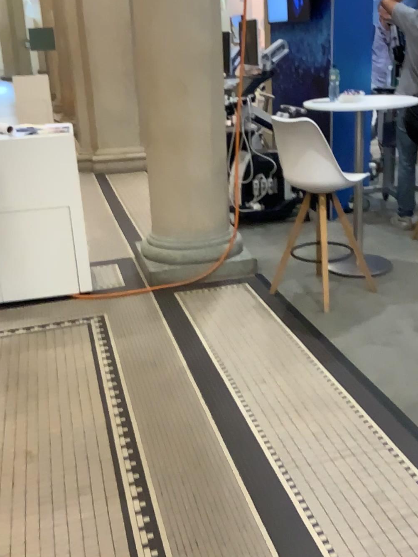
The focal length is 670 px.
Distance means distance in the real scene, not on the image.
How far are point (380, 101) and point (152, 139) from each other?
1397 mm

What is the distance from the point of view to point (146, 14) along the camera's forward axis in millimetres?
3856

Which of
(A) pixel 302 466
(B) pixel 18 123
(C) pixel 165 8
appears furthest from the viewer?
(B) pixel 18 123

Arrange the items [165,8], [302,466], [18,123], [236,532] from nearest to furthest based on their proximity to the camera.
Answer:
[236,532]
[302,466]
[165,8]
[18,123]

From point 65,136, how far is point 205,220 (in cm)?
102

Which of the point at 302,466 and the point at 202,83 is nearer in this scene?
the point at 302,466

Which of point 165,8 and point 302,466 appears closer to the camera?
point 302,466

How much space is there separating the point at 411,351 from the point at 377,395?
1.57 ft

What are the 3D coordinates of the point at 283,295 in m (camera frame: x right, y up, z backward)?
(0.45, -0.10, -4.04)

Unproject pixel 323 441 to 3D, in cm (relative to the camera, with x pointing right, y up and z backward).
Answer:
(44, -62, -257)

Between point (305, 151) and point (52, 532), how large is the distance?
89.0 inches

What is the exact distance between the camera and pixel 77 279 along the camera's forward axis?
13.6ft

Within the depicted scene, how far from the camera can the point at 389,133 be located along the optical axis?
4492 millimetres

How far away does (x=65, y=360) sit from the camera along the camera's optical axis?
3368mm

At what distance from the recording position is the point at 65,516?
89.1 inches

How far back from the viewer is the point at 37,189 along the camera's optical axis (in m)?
3.93

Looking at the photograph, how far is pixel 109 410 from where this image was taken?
9.43 ft

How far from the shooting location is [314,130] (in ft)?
11.7

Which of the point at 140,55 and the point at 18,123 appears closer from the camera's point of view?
the point at 140,55

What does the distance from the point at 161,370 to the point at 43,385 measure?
54cm

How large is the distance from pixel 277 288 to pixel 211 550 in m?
2.26

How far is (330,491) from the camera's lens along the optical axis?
2.28 metres

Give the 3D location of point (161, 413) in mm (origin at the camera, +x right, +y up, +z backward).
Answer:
(-195, -565, -2834)
